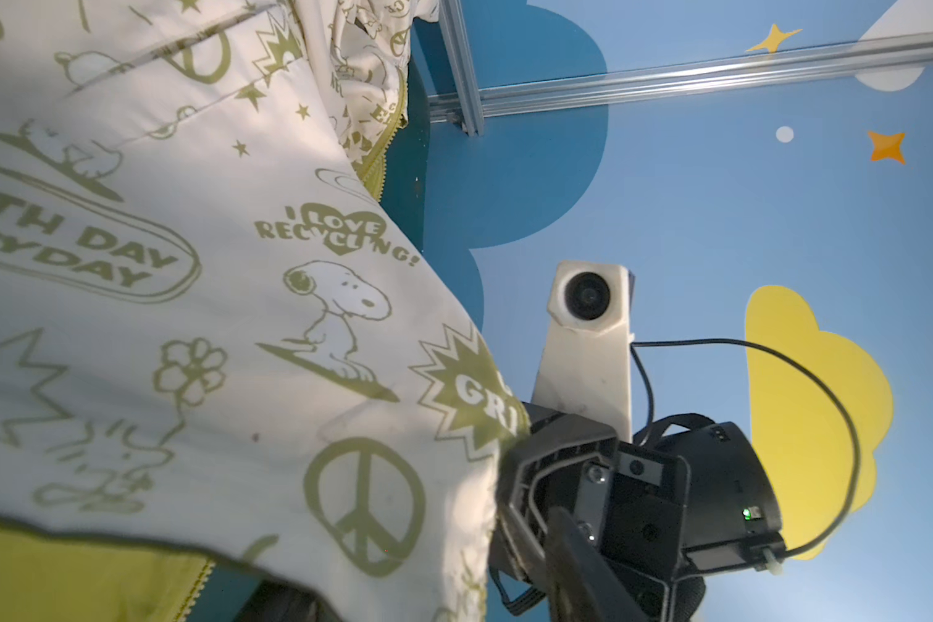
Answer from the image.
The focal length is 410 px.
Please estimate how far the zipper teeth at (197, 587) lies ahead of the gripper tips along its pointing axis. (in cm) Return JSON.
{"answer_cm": 6.7}
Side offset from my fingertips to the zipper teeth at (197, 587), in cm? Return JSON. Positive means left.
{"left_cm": 12.2}
